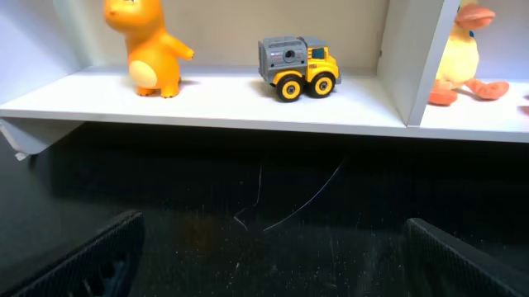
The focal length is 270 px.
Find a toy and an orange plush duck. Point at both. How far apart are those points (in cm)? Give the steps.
Toy: pixel (296, 61), depth ~ 31.3 cm
Orange plush duck: pixel (459, 61), depth ~ 31.0 cm
Offset across the image ~ 19.1 cm
Depth offset = 31.3 - 31.0 = 0.3 cm
Distance = sqrt(offset across the image**2 + depth offset**2) = sqrt(19.1**2 + 0.3**2) = 19.1 cm
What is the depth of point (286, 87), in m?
0.322
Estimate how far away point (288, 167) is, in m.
0.372
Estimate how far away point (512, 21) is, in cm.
34.1
